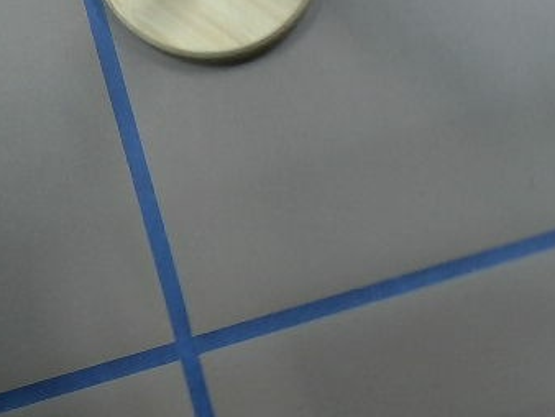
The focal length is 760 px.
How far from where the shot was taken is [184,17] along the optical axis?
42.3cm

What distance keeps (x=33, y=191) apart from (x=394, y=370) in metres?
0.214

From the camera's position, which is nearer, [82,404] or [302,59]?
[82,404]

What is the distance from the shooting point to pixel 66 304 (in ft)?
1.346

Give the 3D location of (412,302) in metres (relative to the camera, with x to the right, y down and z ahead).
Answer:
(0.072, 0.051, 0.403)

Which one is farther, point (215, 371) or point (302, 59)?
point (302, 59)

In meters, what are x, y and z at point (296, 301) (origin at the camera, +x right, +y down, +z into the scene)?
(0.010, 0.049, 0.406)

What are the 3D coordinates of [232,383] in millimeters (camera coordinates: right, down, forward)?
(-23, 91, 400)

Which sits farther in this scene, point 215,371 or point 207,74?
point 207,74

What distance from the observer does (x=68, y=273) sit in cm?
41.3

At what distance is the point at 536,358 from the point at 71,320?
246mm

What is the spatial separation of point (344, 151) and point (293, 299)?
3.35 inches

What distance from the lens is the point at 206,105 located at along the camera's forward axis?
16.74 inches

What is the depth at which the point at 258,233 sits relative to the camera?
0.412 meters

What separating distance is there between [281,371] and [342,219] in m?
0.087

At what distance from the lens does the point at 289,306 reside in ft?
1.330

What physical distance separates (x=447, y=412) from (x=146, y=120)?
22.5 cm

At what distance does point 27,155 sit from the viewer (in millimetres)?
424

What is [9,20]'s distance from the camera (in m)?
0.437

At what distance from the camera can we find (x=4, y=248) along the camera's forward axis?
417mm

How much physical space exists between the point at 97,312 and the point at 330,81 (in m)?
0.176
